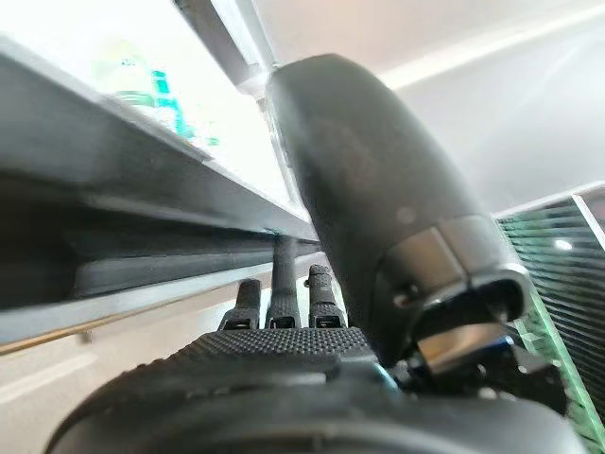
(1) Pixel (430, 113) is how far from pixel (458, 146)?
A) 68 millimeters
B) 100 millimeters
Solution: B)
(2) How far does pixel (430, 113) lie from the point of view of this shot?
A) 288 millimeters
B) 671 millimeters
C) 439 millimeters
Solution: B)
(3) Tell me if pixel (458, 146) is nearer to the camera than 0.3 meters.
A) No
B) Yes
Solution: A)
